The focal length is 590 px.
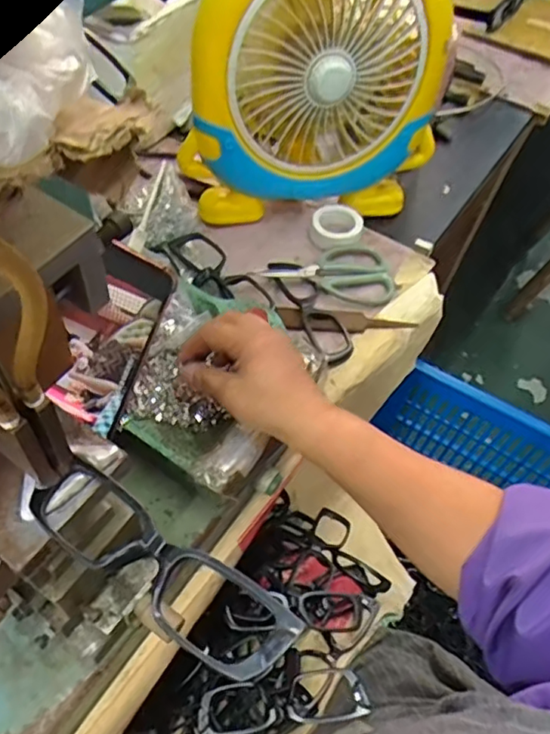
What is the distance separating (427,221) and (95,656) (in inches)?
24.18

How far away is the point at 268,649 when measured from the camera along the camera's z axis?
0.23 m

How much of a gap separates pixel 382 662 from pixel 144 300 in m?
0.38

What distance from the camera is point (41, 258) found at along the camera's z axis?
0.22 meters

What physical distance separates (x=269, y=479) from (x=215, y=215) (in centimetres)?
32.5

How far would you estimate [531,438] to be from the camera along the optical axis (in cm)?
99.7

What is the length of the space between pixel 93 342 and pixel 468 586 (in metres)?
0.29

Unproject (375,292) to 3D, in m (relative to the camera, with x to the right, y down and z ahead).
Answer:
(0.101, -0.075, 0.630)

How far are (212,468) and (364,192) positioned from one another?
40.1cm

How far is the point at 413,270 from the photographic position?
2.129ft

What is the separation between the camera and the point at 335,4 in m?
0.53

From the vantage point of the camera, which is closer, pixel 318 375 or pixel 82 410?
pixel 82 410

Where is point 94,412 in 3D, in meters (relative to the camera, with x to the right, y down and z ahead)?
(-0.131, 0.034, 0.413)

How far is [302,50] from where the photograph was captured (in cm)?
55.2

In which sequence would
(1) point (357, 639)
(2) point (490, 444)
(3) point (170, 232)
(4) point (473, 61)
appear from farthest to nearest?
(2) point (490, 444) → (4) point (473, 61) → (3) point (170, 232) → (1) point (357, 639)

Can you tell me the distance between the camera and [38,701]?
1.118 ft

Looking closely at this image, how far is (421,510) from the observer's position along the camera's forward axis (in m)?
0.40

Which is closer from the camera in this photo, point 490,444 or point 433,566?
point 433,566

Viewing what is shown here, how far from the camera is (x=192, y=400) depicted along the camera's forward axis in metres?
0.46

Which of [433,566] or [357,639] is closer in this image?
[433,566]

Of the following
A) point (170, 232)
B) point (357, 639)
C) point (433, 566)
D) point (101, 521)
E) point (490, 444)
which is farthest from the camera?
point (490, 444)

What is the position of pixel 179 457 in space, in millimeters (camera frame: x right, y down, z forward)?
(-70, 67, 420)

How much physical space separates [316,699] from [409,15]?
60.8 cm
